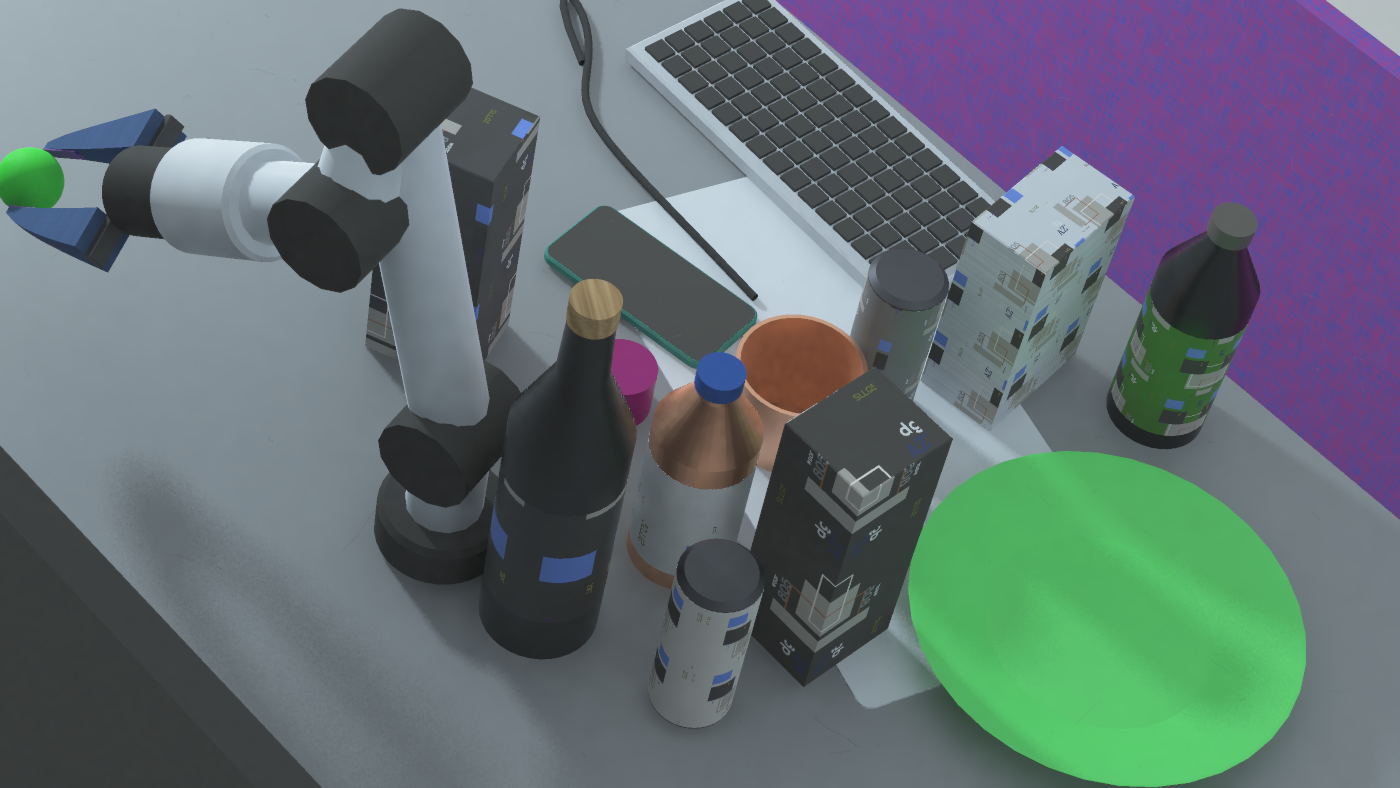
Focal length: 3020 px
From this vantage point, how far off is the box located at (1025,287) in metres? 1.94 m
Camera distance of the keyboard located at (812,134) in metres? 2.18 m
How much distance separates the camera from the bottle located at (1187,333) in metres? 1.98 m
